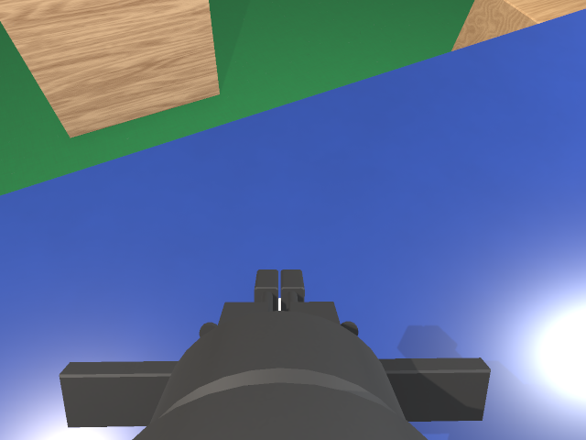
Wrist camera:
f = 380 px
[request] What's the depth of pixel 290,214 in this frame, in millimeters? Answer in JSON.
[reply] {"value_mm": 356}
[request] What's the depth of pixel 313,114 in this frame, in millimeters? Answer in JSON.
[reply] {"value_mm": 433}
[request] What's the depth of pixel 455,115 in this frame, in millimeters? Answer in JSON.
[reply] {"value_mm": 448}
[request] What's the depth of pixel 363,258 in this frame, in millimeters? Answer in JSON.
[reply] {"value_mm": 336}
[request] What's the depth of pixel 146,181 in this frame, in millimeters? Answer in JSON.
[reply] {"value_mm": 365}
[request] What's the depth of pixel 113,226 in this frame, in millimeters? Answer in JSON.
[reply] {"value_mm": 336}
